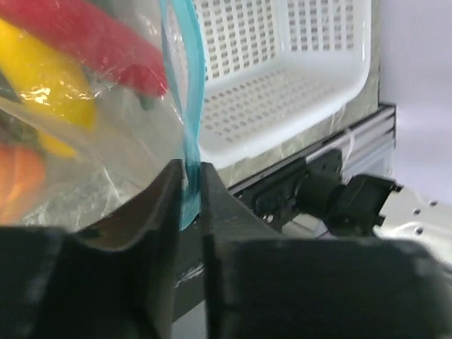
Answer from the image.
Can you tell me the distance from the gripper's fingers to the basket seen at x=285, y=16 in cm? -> 34.8 cm
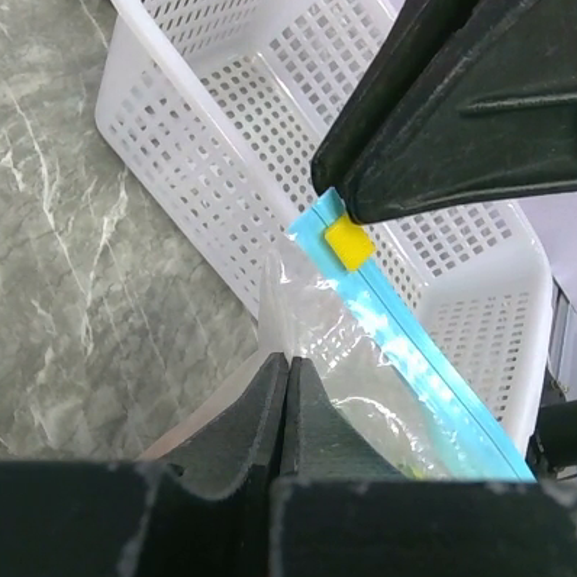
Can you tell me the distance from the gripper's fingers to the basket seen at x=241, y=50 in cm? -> 36.4 cm
